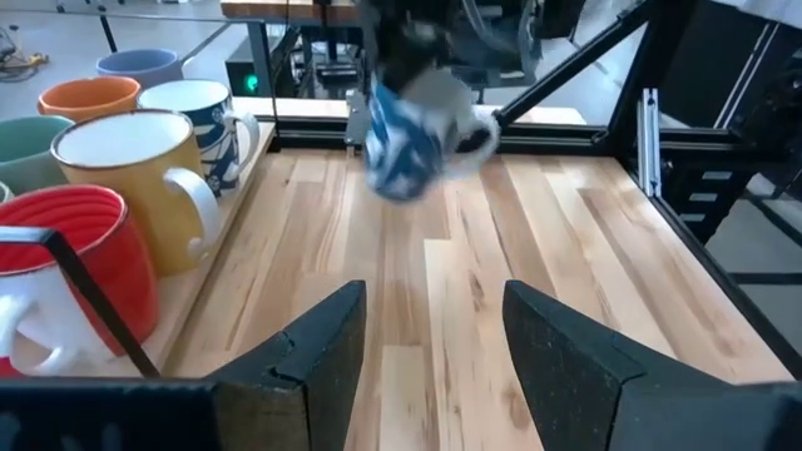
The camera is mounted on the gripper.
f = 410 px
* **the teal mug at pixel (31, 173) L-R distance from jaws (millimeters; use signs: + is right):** -298
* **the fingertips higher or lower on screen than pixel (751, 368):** higher
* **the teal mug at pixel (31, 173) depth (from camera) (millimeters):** 310
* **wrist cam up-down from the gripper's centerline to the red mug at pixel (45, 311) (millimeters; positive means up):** -66
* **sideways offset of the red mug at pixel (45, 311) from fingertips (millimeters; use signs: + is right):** -214
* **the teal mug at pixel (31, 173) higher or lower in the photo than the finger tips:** higher
